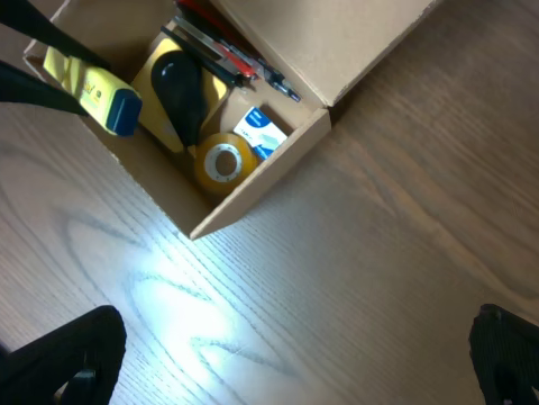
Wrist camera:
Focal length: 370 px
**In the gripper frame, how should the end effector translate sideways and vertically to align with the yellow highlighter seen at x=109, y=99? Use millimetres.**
left by 92 mm / up by 42 mm

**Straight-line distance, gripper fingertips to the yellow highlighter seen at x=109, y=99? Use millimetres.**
153 mm

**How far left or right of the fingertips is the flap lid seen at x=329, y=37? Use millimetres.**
right by 23 mm

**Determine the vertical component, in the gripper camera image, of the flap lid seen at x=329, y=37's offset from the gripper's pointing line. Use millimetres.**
up by 69 mm

